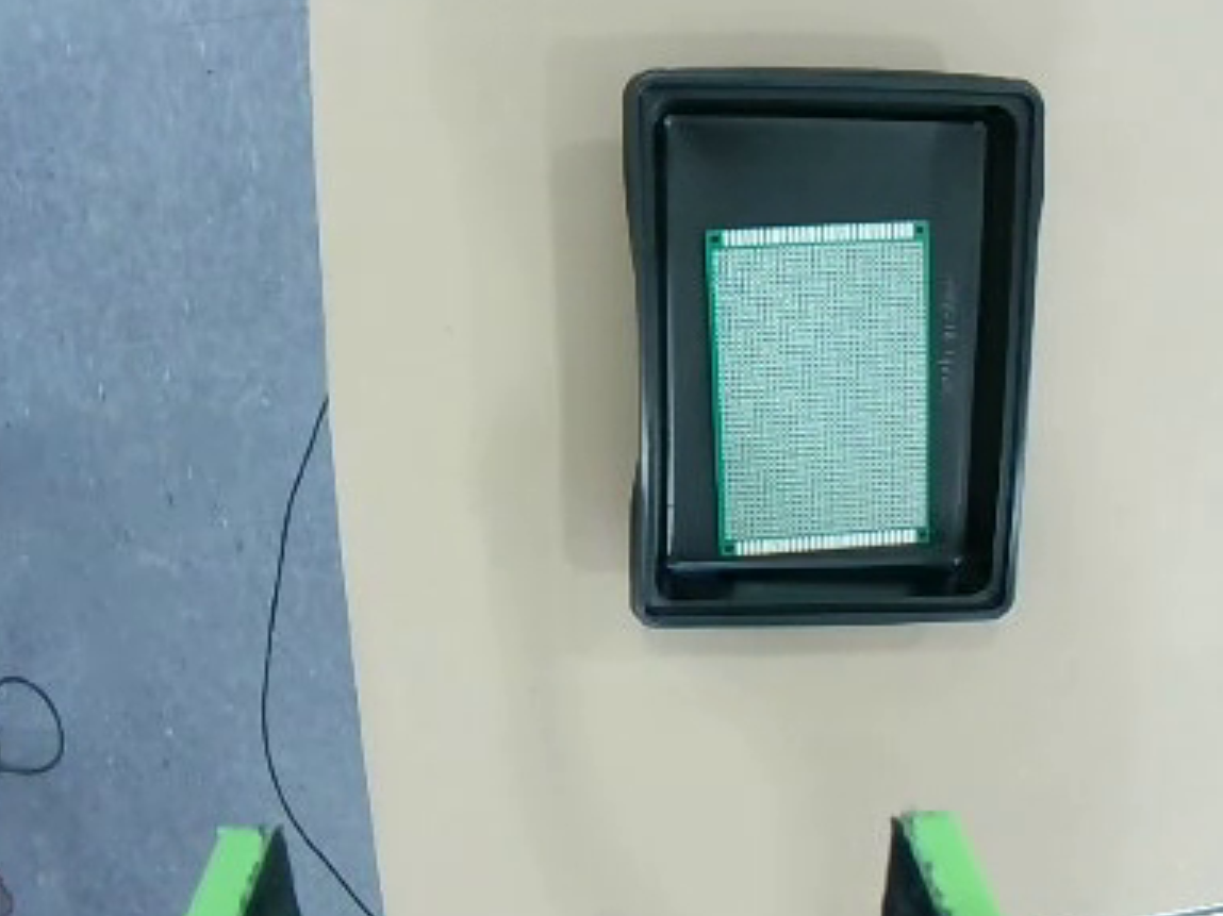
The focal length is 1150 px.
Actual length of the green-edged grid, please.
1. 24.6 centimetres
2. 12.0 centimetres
2
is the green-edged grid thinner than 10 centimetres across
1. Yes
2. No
1
